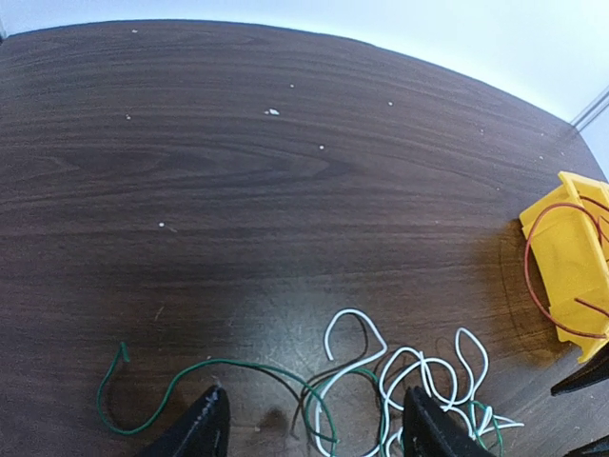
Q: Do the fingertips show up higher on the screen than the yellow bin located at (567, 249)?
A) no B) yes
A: A
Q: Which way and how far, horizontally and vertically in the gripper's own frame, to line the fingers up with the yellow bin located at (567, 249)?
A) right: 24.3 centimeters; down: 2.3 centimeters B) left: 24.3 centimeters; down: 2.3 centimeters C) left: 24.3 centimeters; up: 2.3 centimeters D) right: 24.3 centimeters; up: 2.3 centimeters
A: A
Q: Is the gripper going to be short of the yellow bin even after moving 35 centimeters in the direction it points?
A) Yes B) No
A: B
